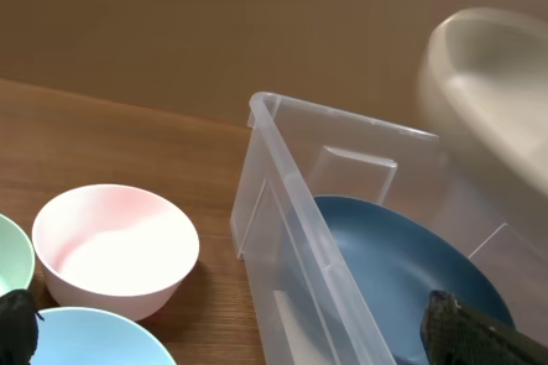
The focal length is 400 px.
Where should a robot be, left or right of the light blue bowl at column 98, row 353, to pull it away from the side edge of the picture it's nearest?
Right.
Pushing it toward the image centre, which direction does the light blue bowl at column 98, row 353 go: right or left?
Right.
